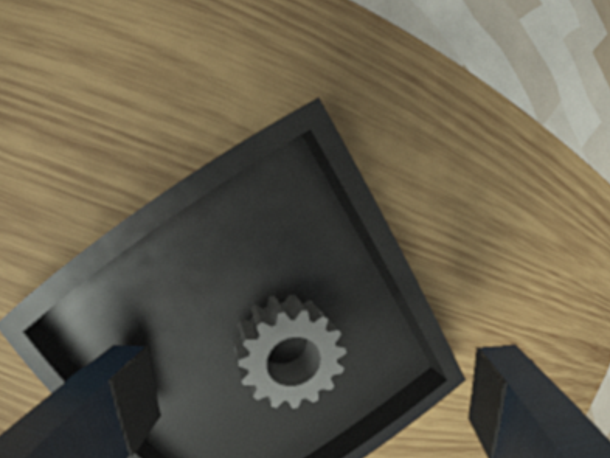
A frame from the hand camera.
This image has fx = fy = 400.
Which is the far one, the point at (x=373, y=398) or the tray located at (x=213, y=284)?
The point at (x=373, y=398)
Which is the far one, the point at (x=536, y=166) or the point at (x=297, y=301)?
The point at (x=536, y=166)
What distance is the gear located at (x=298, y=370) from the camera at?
11.5 centimeters
